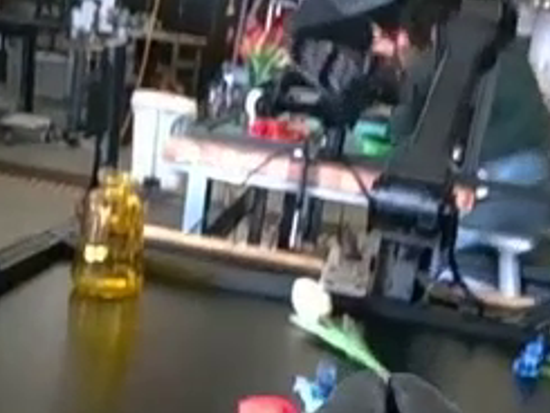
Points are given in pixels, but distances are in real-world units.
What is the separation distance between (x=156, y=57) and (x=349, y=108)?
3791 millimetres

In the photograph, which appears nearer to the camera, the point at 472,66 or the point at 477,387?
the point at 477,387

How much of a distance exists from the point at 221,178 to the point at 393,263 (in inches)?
45.22

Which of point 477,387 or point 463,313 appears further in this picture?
point 463,313

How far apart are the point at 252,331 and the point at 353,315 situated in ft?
0.412

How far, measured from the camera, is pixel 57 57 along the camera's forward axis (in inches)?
226.13

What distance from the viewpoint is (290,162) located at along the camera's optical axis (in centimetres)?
181.0

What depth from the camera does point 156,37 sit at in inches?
212.65

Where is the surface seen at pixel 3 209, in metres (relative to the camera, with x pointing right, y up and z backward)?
(-1.478, -0.028, -4.104)

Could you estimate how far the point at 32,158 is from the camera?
5.362 metres

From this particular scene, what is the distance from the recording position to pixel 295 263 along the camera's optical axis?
33.22 inches

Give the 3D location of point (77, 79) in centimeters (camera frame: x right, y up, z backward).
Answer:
(-146.6, 93.5, -568.9)

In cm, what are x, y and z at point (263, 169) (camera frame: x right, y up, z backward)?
(-2.4, 8.8, -182.3)

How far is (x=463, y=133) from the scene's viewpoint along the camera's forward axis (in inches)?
29.33

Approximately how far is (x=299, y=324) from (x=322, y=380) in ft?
0.886

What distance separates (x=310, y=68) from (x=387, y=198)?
0.621ft

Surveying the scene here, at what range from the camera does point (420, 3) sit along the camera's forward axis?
53.7cm

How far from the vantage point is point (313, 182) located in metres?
1.794

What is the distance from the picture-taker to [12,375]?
51.1cm

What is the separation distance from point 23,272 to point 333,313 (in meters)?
0.302
